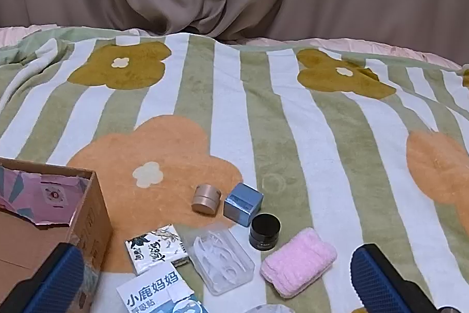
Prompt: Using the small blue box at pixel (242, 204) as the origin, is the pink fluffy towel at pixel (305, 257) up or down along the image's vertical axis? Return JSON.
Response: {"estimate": "down"}

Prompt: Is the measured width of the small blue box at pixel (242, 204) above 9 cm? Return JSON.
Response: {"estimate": false}

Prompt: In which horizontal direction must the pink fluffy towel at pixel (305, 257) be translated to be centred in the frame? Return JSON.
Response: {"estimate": "left"}

